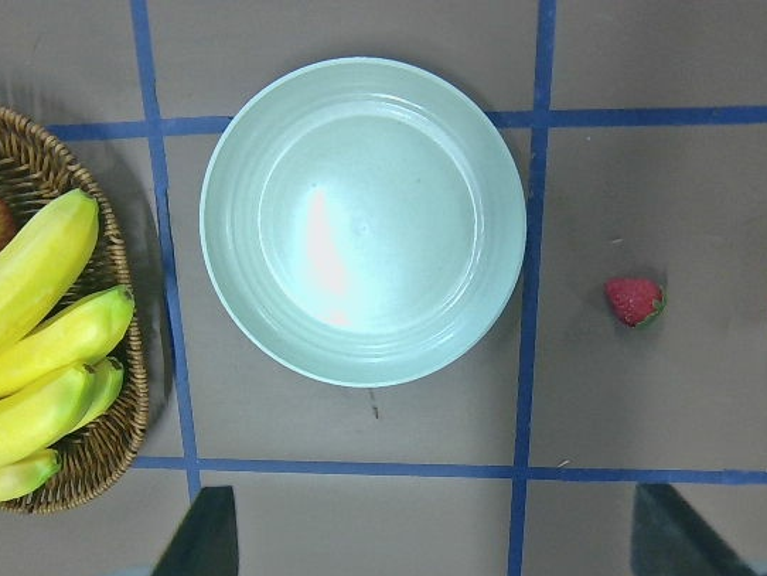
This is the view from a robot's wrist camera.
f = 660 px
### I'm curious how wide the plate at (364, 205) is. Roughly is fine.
about 0.20m

